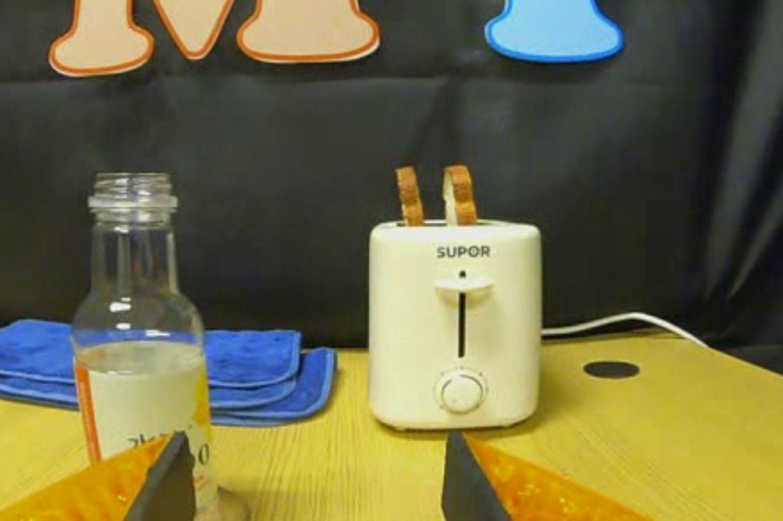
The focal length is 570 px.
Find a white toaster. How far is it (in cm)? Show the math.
Position in the image: (452, 322)
Endpoints: (368, 324), (541, 324)
Size in the image = 541 − 368 = 173 px
Physical size ≈ 12.0 cm
Distance from the camera = focal length × physical size / size in the image = 570 × 12.0 / 173 = 39.5 cm
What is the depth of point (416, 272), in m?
0.374
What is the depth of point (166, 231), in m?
0.245
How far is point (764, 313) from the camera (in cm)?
55.5
